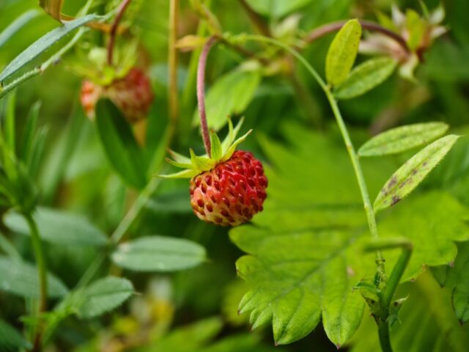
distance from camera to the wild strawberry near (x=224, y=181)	0.139 m.
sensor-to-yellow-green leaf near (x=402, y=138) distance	0.146 m.
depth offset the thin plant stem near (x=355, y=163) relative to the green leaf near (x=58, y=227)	-0.038 m.
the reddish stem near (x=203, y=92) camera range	0.143 m.
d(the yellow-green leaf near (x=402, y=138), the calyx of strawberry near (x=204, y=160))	0.034 m.
